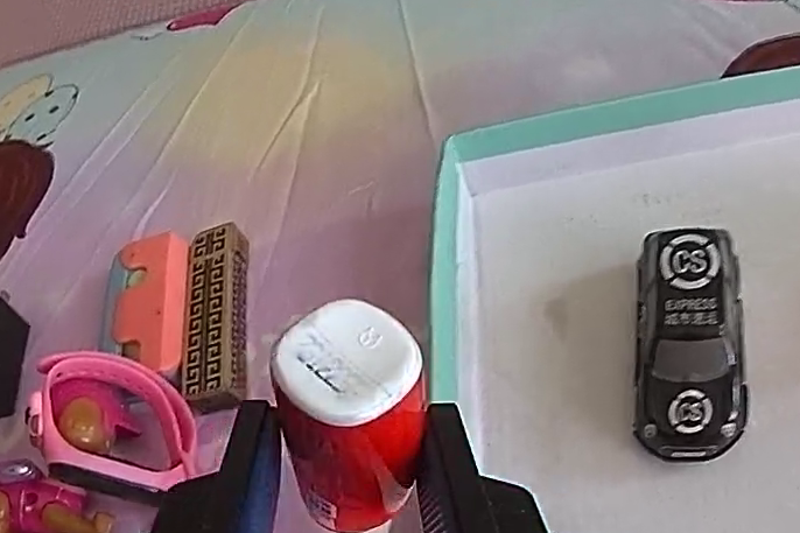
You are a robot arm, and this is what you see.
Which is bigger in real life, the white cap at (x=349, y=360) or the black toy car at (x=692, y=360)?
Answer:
black toy car
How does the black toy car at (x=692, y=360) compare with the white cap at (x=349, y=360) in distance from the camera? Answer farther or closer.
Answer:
farther
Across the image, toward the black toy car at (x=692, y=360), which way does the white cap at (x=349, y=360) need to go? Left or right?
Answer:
right
